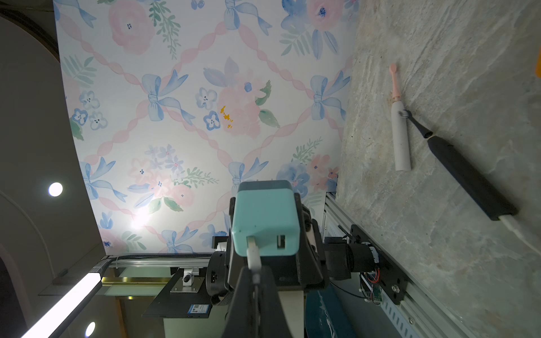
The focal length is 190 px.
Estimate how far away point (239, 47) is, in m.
0.635
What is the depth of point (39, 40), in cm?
148.8
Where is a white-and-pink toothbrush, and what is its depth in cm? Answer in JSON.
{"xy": [400, 137], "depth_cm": 37.6}
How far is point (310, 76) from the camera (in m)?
0.664
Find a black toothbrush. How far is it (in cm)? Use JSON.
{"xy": [468, 175], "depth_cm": 25.7}
